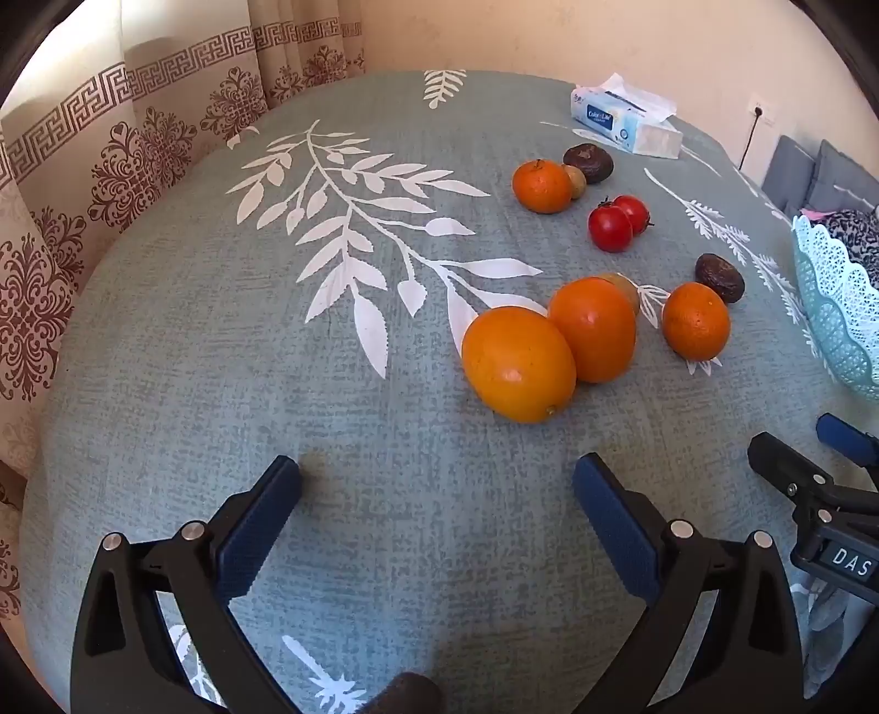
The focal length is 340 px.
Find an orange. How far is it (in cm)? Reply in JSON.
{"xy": [517, 360], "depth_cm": 10.5}
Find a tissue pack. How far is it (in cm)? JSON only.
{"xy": [611, 115], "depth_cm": 26.7}
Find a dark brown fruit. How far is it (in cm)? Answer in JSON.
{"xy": [596, 165], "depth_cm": 21.1}
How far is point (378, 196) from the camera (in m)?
0.21
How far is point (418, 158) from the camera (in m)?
0.24
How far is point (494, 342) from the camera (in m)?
0.11
